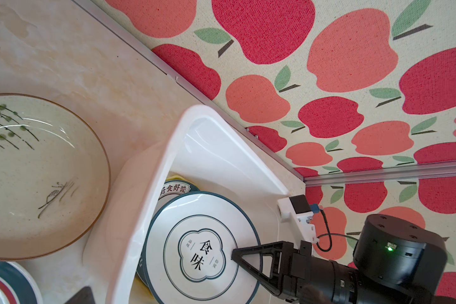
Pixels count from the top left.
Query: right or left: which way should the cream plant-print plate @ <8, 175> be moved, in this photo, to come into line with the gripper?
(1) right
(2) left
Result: (1)
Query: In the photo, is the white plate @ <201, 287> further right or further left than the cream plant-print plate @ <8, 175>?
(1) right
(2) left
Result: (1)
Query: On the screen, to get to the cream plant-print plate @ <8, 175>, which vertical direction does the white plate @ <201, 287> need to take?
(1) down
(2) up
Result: (2)
